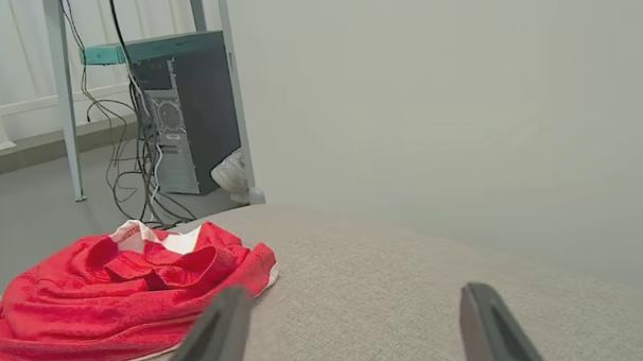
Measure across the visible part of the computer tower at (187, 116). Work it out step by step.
True size ≈ 46.7 cm
Opposite edges: (175, 36), (199, 193)
Size in pixels = √((199 − 175)² + (193 − 36)²) = 159 px
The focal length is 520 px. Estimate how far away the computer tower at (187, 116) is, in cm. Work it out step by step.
Distance = focal length × true size / size in pixels = 520 × 46.7 / 159 = 152.7 cm
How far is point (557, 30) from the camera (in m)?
0.606
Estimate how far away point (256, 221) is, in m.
0.594
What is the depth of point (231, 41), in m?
0.946
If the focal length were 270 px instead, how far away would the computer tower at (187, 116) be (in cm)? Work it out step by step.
Distance = focal length × true size / size in pixels = 270 × 46.7 / 159 = 79.3 cm
